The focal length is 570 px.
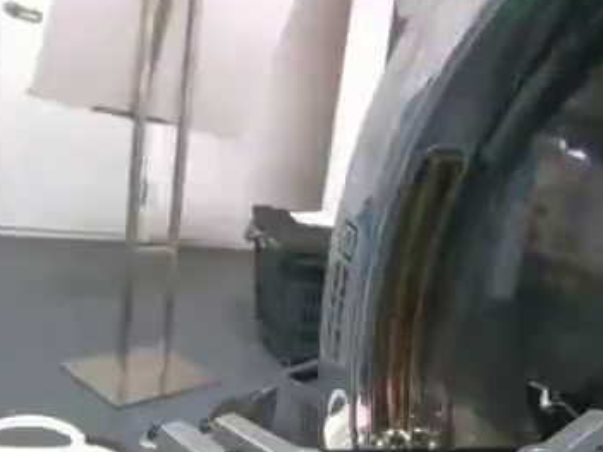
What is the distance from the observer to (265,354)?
5.717 feet

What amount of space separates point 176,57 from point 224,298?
43.94 inches

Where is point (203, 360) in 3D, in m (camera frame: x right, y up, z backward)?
(-0.273, -0.383, -1.651)

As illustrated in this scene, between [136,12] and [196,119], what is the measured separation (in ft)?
0.874

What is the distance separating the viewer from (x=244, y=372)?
1605 millimetres

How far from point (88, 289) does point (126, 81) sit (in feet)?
3.699

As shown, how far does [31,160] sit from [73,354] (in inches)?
60.50

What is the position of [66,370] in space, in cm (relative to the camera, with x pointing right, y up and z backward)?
(-58.5, -36.6, -149.7)

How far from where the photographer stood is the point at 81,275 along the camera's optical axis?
2400mm

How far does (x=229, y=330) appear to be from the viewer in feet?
6.305

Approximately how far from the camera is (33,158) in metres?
2.849

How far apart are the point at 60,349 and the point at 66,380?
0.653 ft

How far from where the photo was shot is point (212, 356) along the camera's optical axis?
168.5 centimetres

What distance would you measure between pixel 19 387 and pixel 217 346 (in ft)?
1.820

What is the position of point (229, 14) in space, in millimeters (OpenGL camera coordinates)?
(-165, 501, -1427)

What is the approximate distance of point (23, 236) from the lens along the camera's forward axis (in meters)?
2.939

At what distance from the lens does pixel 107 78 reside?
133.0 centimetres

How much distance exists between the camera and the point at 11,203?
2851 millimetres
